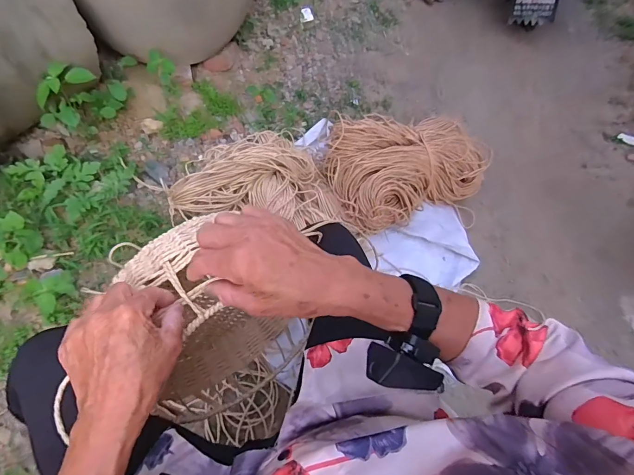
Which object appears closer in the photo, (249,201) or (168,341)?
(168,341)

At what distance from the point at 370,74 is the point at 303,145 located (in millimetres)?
741

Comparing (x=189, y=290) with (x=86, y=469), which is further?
(x=189, y=290)

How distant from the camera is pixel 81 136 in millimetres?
1242

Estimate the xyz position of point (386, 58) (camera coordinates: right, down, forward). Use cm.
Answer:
(36.4, -94.4, 189.3)

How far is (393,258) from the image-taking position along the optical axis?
3.707 ft

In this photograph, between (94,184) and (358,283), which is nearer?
(358,283)

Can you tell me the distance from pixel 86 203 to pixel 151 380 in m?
0.936

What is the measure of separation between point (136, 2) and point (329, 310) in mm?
1295

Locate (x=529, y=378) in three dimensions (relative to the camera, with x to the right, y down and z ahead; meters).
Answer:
(0.177, 0.118, 0.300)

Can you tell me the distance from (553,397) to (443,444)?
93 millimetres

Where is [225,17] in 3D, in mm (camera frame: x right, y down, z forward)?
(-341, -822, 1342)

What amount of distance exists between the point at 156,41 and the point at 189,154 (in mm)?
405

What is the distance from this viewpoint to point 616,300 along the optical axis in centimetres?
110.9

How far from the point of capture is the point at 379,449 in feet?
0.952

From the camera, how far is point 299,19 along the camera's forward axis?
190.9 centimetres

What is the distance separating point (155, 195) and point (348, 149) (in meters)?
0.639

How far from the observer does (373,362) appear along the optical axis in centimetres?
29.6

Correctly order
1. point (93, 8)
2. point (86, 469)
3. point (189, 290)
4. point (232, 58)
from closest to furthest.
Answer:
point (86, 469) → point (189, 290) → point (93, 8) → point (232, 58)

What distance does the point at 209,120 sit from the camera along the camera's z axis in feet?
4.500

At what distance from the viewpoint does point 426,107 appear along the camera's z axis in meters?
1.795

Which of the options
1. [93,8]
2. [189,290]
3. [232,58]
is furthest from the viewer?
[232,58]

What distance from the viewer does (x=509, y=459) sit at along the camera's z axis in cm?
25.5
